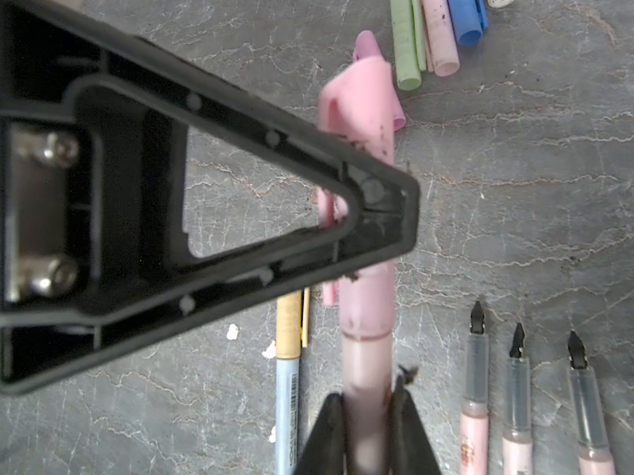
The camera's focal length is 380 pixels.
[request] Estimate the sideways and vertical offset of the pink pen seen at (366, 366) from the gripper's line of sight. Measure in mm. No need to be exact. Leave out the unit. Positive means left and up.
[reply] -1, 19
